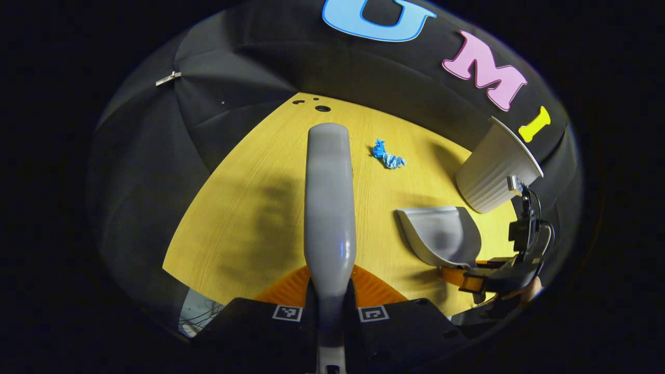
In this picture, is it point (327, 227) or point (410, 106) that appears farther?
point (410, 106)

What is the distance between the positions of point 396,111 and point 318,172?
0.624 metres

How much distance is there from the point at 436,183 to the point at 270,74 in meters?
0.679

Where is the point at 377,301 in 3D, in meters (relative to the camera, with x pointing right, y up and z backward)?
(0.028, -0.076, -0.076)

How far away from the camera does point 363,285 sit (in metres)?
0.097

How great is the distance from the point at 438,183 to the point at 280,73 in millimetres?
671

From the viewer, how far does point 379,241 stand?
0.257 metres

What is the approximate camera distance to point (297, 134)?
0.394 meters

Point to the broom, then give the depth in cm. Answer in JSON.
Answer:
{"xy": [329, 208], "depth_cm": 10.7}

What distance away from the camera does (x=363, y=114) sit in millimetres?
553

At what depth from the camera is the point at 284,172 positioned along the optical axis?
1.001 ft

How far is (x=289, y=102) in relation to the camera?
520mm

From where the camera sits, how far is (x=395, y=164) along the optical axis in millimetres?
373

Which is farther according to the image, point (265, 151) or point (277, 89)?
point (277, 89)

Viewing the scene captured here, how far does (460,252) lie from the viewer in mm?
259

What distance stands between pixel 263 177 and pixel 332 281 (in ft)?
0.825

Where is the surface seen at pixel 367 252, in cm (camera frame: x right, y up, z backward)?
(5.6, -11.1, -24.2)

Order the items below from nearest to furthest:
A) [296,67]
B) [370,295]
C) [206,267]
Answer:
[370,295], [206,267], [296,67]
